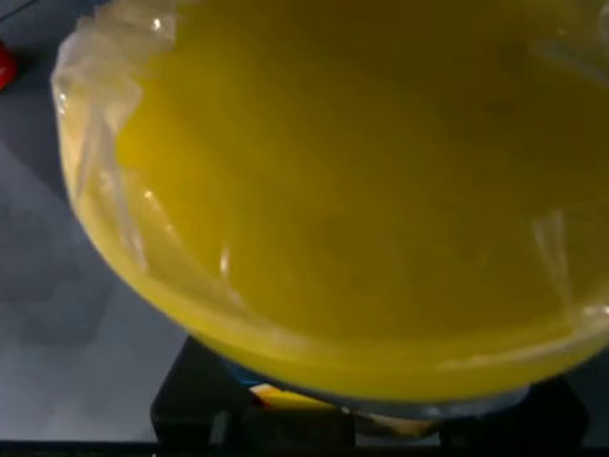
estimated depth of the surface at column 124, row 427:
21.9 cm
estimated depth of the surface at column 105, row 295:
25.8 cm
estimated depth of the surface at column 27, row 354:
24.1 cm
estimated depth of the surface at column 74, row 354:
24.0 cm
estimated depth of the surface at column 50, row 356:
24.0 cm
estimated depth of the surface at column 72, row 222:
28.5 cm
range to the surface at column 88, row 432:
21.8 cm
spatial distance the surface at column 105, row 295 to the surface at column 88, row 432:
7.7 cm
